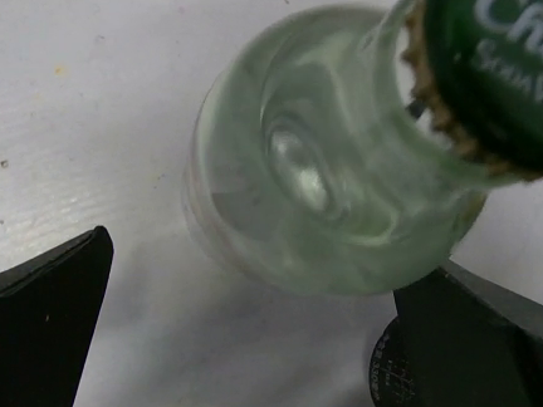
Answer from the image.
- estimated depth of point [174, 292]: 198 mm
- viewer distance to point [218, 392]: 199 mm
- measured depth of point [38, 371]: 106 mm
- point [498, 341] depth estimate: 81 mm
- measured distance point [498, 341] to point [38, 371]: 92 mm
- more remote of point [492, 356] and point [350, 347]: point [350, 347]
